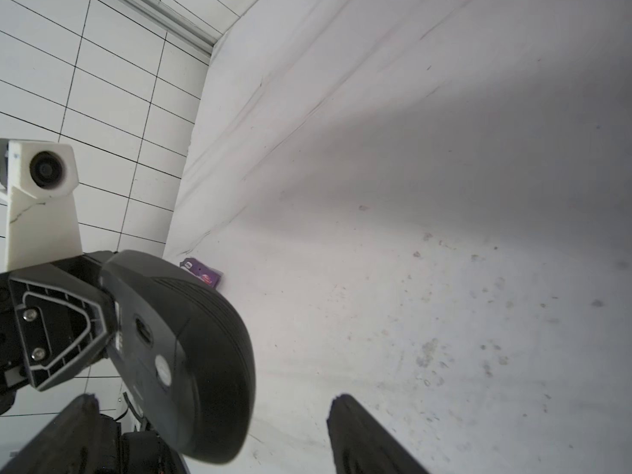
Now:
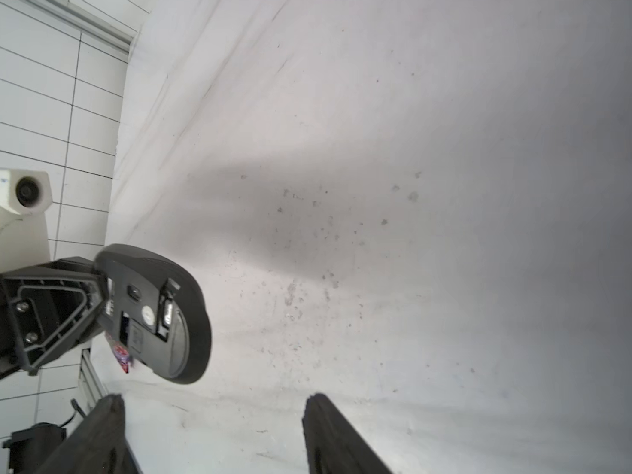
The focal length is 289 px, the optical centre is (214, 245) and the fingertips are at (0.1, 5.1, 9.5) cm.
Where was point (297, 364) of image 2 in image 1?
[431, 438]
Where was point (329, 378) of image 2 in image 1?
[483, 468]
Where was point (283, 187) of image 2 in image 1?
[424, 230]
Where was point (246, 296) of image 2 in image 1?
[357, 341]
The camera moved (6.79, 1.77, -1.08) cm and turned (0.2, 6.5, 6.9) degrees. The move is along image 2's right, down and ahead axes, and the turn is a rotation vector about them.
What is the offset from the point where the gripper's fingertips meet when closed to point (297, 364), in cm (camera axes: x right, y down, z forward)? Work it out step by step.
Match in image 1: (431, 438)
Lens distortion: small
Corrected for the turn = (431, 438) rotated by (-0.2, -6.5, -6.9) degrees = (403, 401)
Shift in x = 403 - 297 = 106 px
Pixels from centre = 403 - 214 = 189 px
Depth = (focal length * move right - pixels from centre * move ahead) / shift = (289 * 6.79 - 189 * (-1.08)) / 106 = (1962.31 - (-204.12)) / 106 = 2166.43 / 106 = 20.4 cm
Right of the camera ≈ 5.9 cm
Down from the camera ≈ 7.9 cm
From the fingertips = (right, down, depth) - fingertips = (5.9, 7.9, 20.4) - (0.1, 5.1, 9.5) = (5.8, 2.8, 10.9) cm
Between the fingers? no
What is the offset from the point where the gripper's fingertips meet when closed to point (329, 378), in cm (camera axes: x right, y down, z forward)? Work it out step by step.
Match in image 1: (483, 468)
Lens distortion: small
Corrected for the turn = (483, 468) rotated by (-0.2, -6.5, -6.9) degrees = (450, 419)
Shift in x = 450 - 329 = 121 px
Pixels from centre = 450 - 214 = 236 px
Depth = (focal length * move right - pixels from centre * move ahead) / shift = (289 * 6.79 - 236 * (-1.08)) / 121 = (1962.31 - (-254.88)) / 121 = 2217.19 / 121 = 18.3 cm
Right of the camera ≈ 7.3 cm
Down from the camera ≈ 7.9 cm
From the fingertips = (right, down, depth) - fingertips = (7.3, 7.9, 18.3) - (0.1, 5.1, 9.5) = (7.2, 2.8, 8.8) cm
Between the fingers? no
